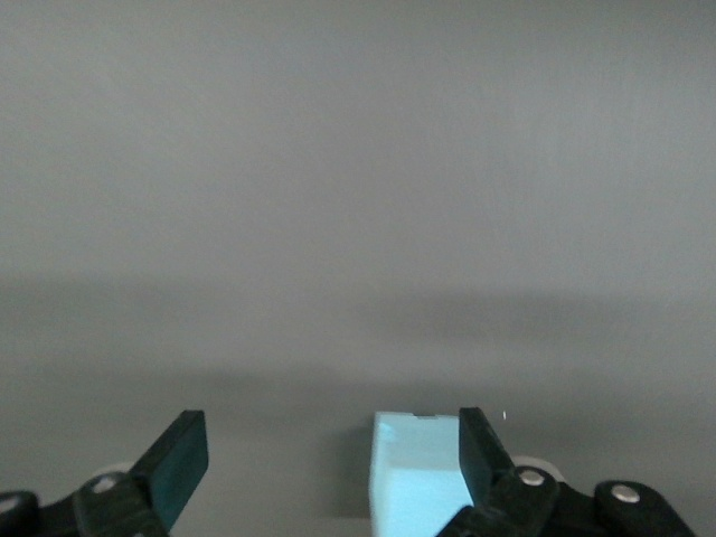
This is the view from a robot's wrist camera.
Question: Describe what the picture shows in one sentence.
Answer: A pale blue, box-shaped object sits on a plain grey surface beside the right finger of an open black gripper.

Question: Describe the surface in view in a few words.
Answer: A plain, smooth grey surface

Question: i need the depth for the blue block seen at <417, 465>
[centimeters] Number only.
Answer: 24.5

